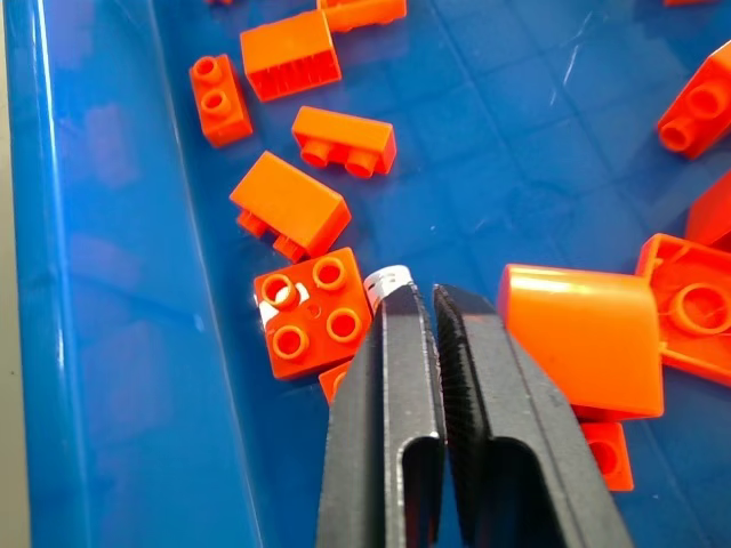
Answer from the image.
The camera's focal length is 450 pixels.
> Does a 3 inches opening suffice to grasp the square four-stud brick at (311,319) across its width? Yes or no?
yes
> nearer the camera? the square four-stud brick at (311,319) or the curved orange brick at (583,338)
curved orange brick
